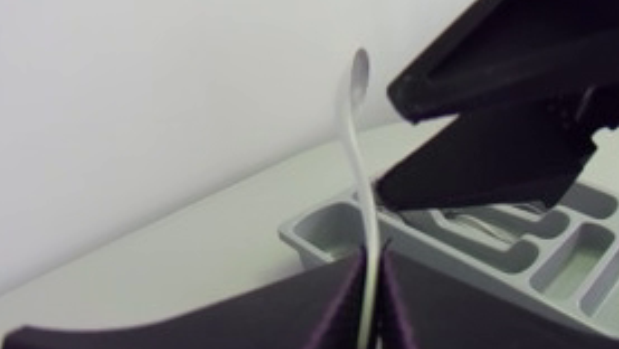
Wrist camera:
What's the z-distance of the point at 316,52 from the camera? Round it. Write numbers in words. eighty-two centimetres
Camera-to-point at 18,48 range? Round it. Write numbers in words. fifty-four centimetres
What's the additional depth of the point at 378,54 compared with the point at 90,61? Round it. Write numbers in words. thirty-one centimetres
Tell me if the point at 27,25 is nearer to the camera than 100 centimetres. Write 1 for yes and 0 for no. 1
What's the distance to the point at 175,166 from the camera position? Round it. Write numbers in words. seventy-two centimetres
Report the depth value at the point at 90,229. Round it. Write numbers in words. sixty-six centimetres
